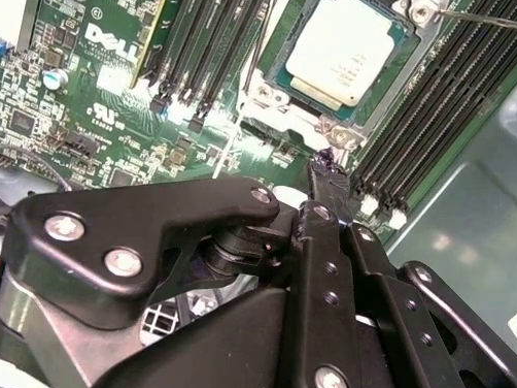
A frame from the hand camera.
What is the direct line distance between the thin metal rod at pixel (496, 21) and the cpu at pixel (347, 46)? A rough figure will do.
7cm
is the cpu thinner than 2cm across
No
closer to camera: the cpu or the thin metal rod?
The thin metal rod
